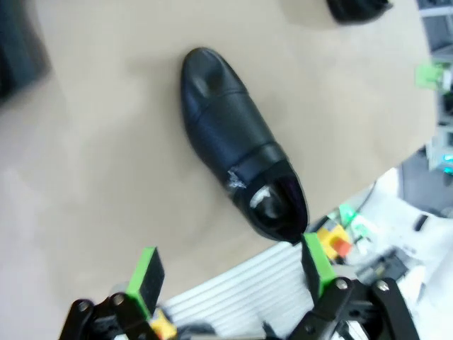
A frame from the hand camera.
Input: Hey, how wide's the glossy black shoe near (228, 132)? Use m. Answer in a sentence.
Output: The width across the glossy black shoe near (228, 132) works out to 0.084 metres.
